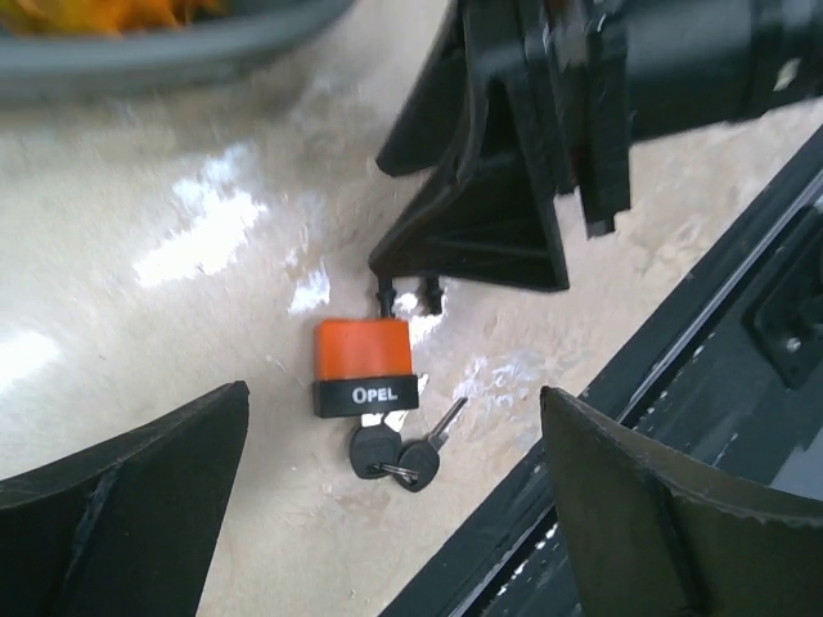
Input: how far do I still have to push forward to be even with the key @ (421,455)
Output: 2.9 centimeters
